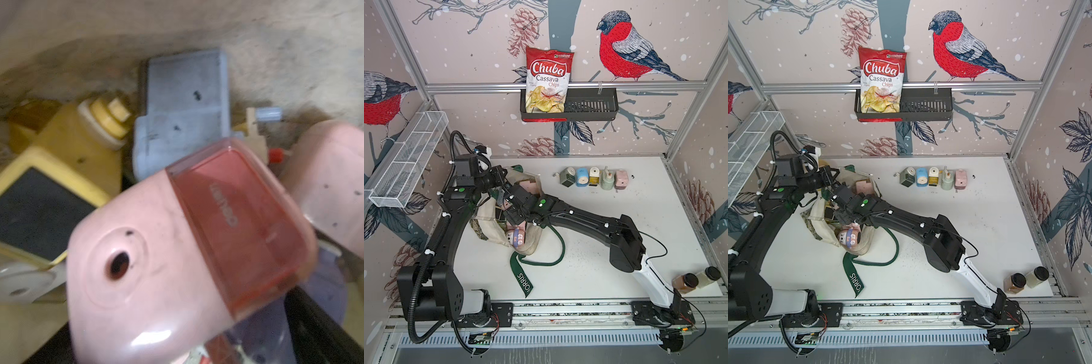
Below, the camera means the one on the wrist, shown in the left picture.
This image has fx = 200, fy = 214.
The lateral correction needed for the yellow sharpener at (62, 163) is to the left.
The forward offset of the yellow sharpener at (62, 163) from the gripper's fingertips along the gripper's pointing direction is 1.7 cm.
